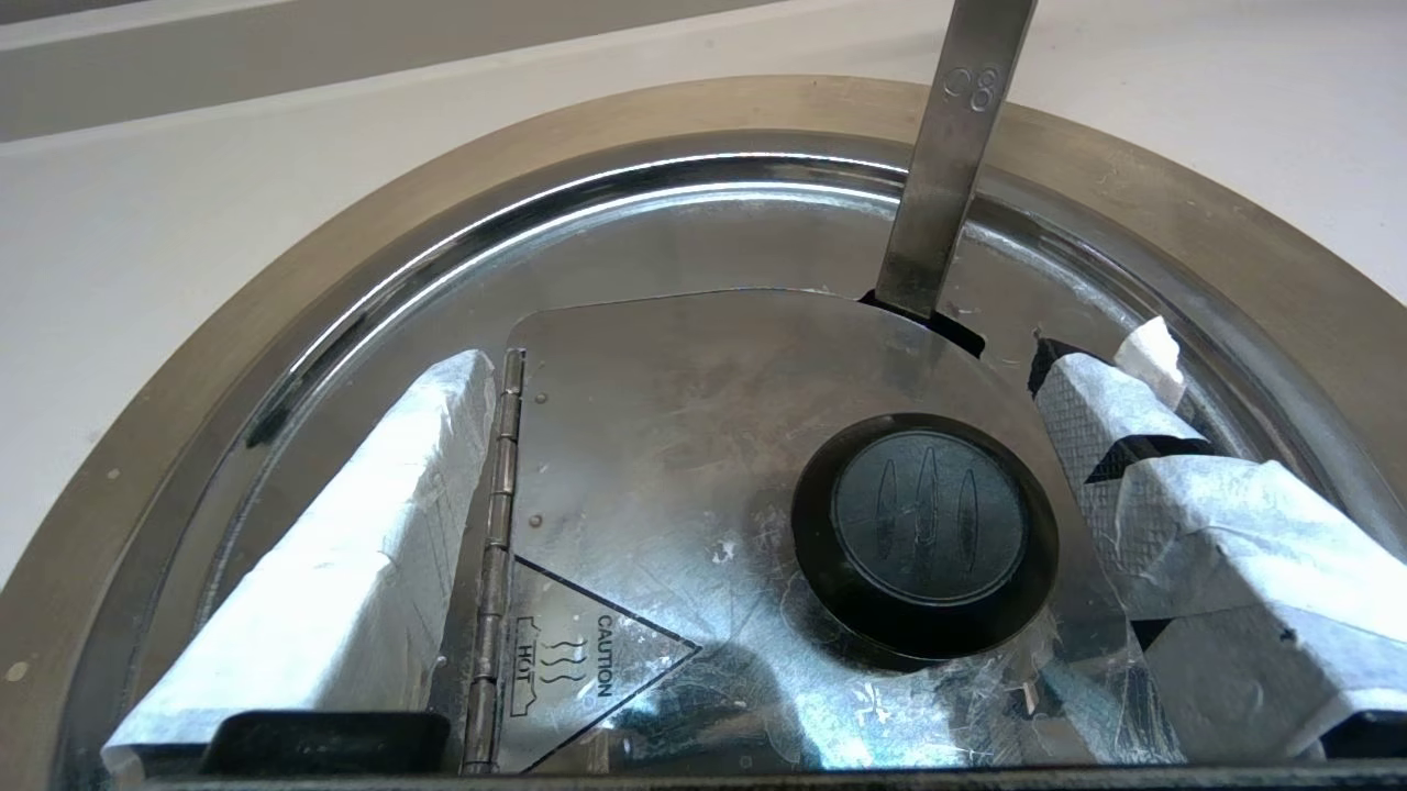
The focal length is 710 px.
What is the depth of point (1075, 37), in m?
0.224
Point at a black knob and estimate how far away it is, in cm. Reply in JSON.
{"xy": [920, 509], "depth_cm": 12.1}
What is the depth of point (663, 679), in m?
0.133
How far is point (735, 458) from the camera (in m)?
0.155
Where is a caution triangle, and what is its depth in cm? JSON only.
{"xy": [594, 655], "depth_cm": 13.6}
